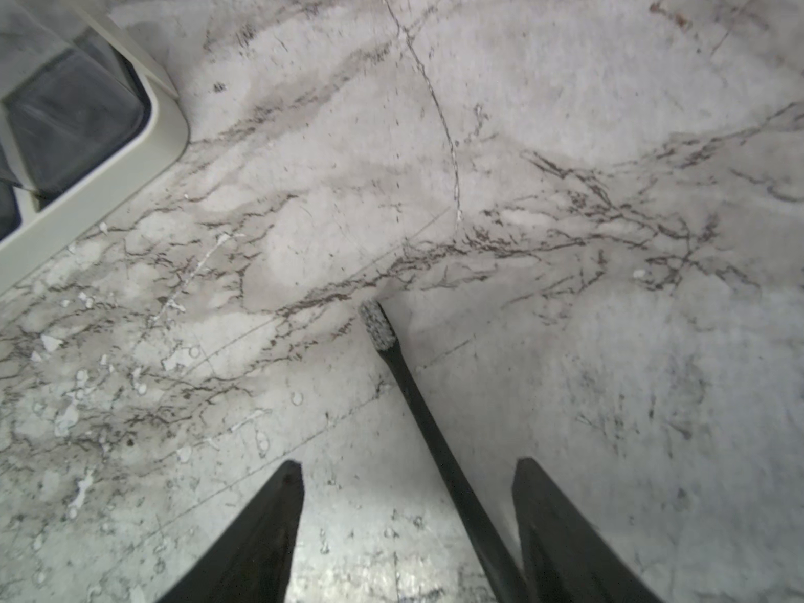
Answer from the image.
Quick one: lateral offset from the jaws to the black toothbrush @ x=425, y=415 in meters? That's 0.006 m right.
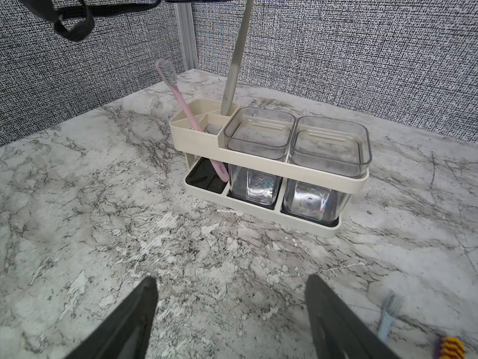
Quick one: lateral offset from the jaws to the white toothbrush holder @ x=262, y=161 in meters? That's 0.033 m right.
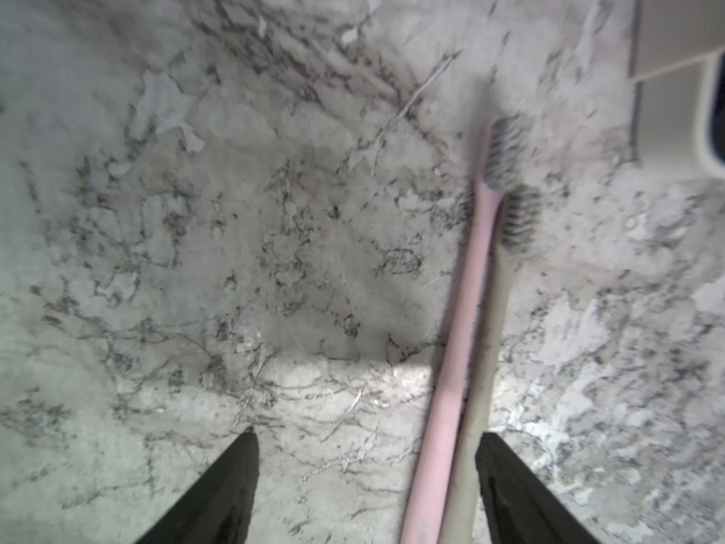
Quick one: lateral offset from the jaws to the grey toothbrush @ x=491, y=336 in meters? That's 0.044 m right.
